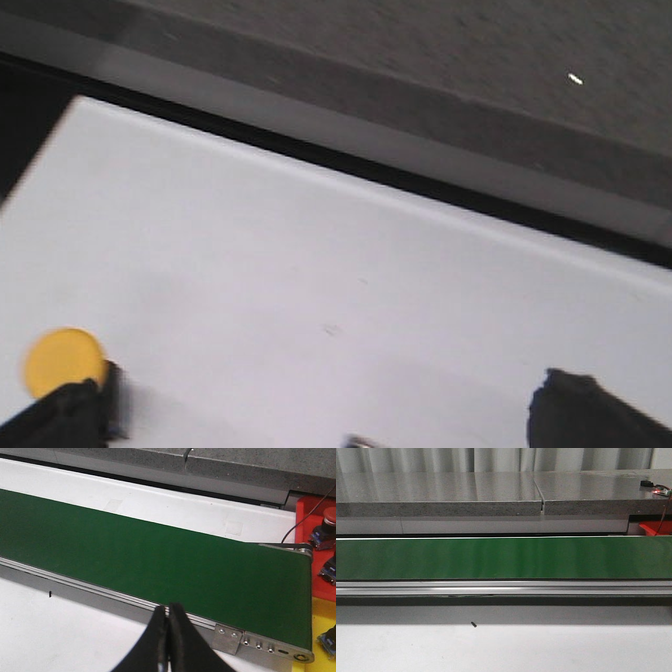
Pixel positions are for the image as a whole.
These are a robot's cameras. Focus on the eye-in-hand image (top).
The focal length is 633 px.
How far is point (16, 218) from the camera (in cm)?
41.8
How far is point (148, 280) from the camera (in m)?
0.398
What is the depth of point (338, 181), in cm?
44.2
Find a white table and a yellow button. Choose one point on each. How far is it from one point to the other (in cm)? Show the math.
White table: pixel (290, 291), depth ≈ 39.8 cm
Yellow button: pixel (65, 360), depth ≈ 29.1 cm
Gap in the image plane ≈ 10.2 cm
Depth gap = 39.8 − 29.1 = 10.7 cm
Distance = √(gap in the image plane² + depth gap²) = √(10.2² + 10.7²) = 14.8 cm
